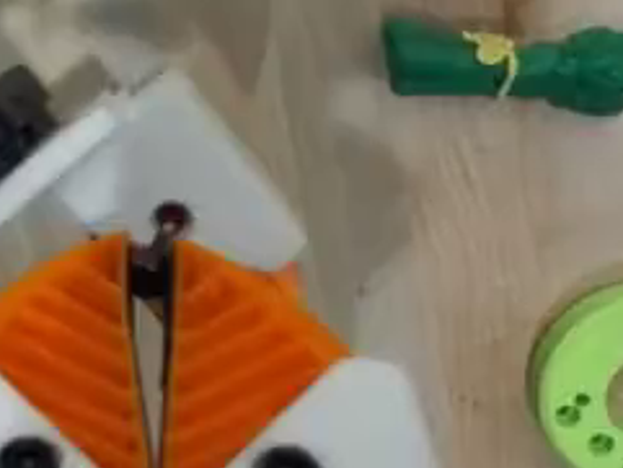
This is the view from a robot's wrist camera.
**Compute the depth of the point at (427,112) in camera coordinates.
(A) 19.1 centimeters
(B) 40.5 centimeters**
B

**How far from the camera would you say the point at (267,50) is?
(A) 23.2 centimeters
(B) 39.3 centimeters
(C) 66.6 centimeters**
B

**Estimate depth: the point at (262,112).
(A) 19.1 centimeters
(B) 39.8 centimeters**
B

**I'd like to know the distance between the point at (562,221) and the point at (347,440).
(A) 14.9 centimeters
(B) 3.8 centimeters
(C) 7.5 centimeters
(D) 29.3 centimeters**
D

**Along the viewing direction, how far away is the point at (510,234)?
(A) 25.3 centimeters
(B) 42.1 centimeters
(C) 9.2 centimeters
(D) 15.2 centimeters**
B

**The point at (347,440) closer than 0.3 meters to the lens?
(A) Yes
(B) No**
A

